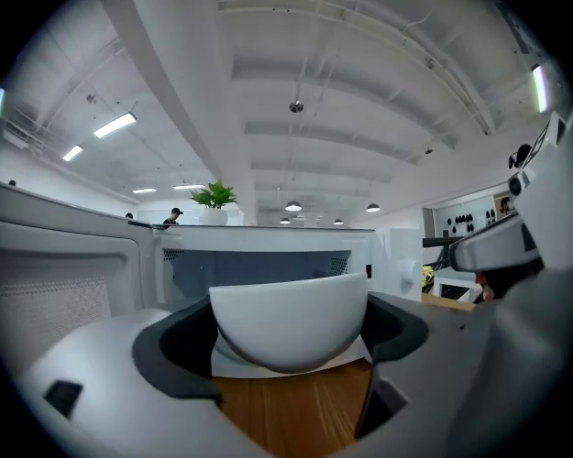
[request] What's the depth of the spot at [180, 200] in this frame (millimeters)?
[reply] 4303
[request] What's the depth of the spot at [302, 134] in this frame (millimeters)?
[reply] 2954
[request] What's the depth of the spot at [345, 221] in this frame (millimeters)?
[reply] 6392
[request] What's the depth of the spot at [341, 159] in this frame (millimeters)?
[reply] 3738
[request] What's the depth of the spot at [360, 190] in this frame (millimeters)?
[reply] 5045
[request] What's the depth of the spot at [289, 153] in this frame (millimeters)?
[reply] 3599
